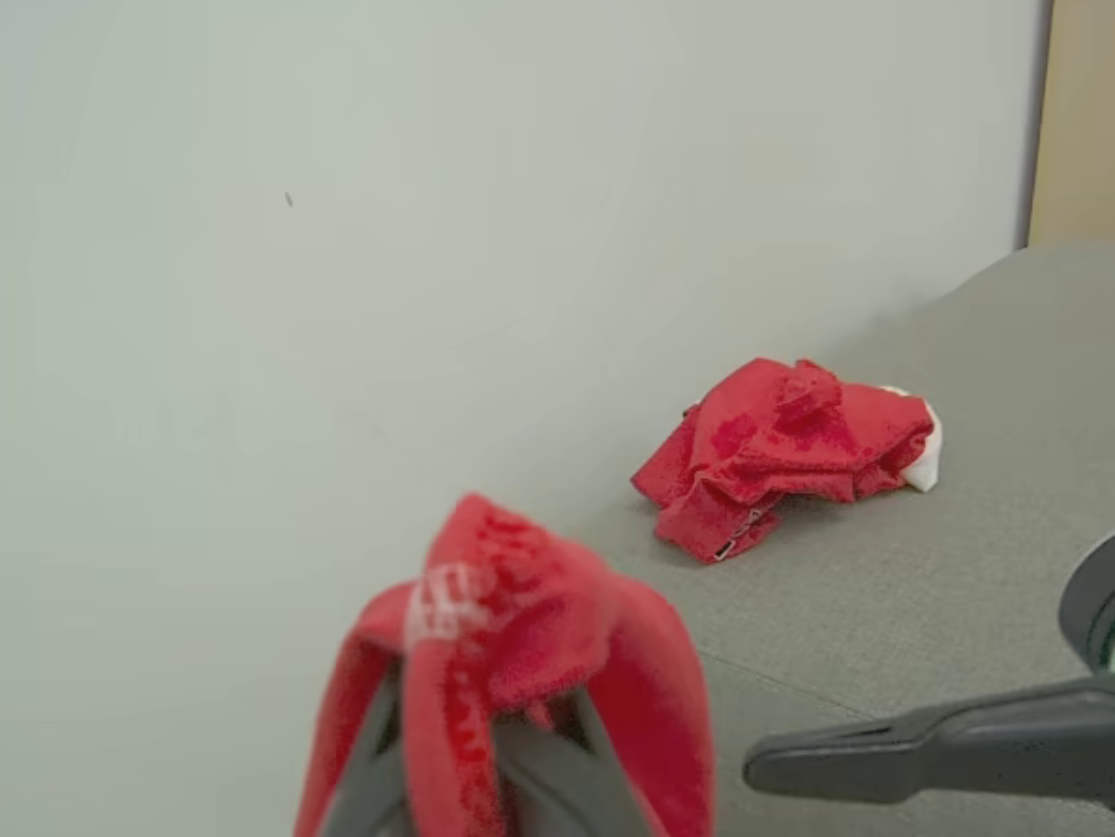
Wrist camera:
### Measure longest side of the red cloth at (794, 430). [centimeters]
Estimated 18.2 cm.

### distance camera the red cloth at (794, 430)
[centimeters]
Maybe 60.5 cm.

